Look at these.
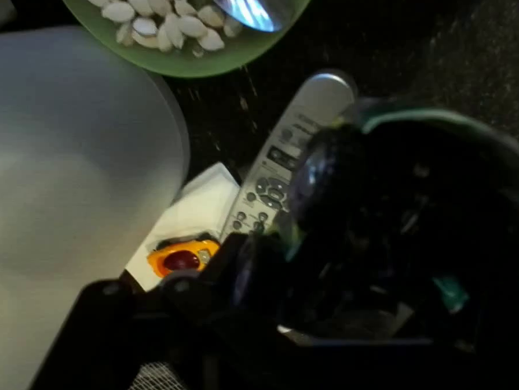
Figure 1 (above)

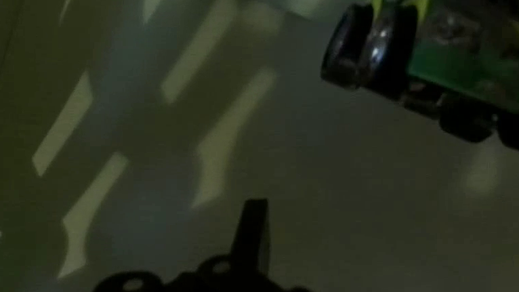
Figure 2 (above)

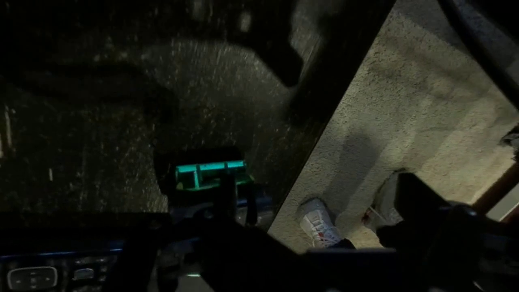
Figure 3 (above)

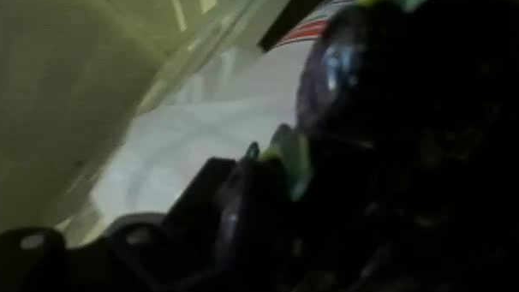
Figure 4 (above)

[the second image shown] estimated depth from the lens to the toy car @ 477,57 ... 121 millimetres
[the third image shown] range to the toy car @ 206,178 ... 200 millimetres
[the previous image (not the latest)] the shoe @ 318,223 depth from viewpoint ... 944 millimetres
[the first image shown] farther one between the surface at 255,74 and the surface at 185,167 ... The surface at 185,167
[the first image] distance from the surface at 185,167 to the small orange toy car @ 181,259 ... 85 millimetres
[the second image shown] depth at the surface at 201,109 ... 240 millimetres
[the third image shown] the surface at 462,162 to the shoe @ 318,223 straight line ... 615 millimetres
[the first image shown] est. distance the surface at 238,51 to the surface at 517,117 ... 166 millimetres
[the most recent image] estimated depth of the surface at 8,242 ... 112 millimetres
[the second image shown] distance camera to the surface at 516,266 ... 224 millimetres
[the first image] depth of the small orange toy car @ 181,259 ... 362 millimetres
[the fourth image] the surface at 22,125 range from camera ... 522 millimetres
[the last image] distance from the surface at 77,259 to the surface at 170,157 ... 137 millimetres
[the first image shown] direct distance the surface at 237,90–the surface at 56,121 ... 122 millimetres
